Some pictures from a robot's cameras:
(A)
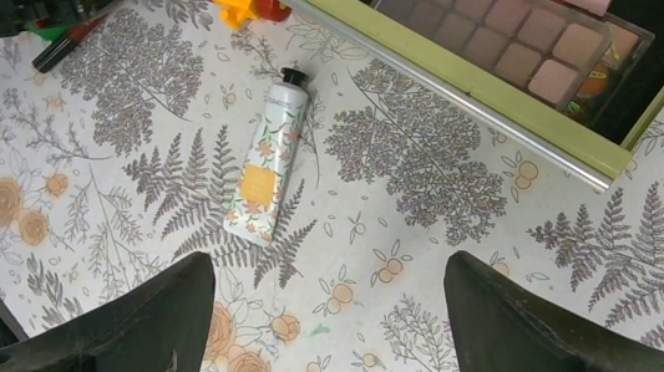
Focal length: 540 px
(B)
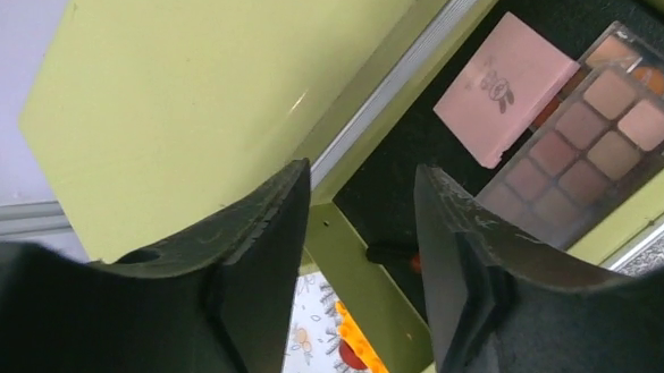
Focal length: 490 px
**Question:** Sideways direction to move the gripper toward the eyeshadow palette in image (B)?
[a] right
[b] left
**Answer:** [a]

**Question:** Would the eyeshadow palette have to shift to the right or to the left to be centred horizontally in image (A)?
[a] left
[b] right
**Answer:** [a]

